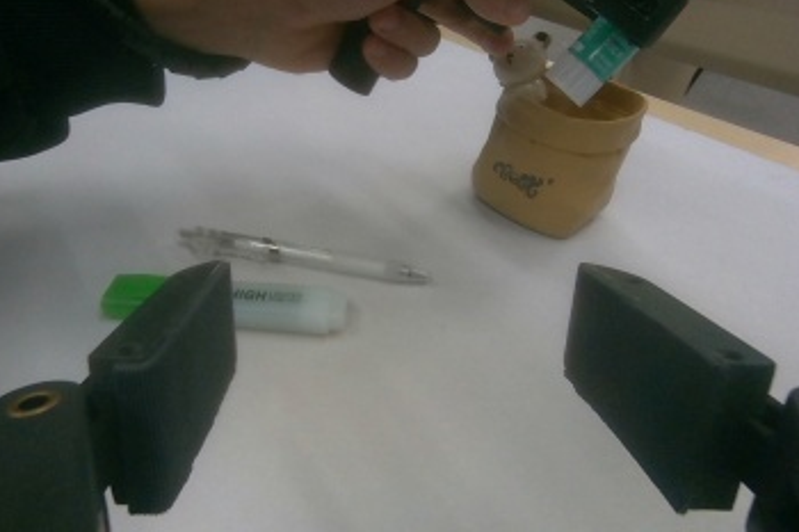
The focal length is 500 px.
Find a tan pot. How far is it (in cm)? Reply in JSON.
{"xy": [555, 149], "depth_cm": 26.5}
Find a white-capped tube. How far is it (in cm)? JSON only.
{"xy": [286, 309], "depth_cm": 23.5}
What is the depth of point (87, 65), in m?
0.220
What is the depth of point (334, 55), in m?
0.231
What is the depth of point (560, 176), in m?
0.272
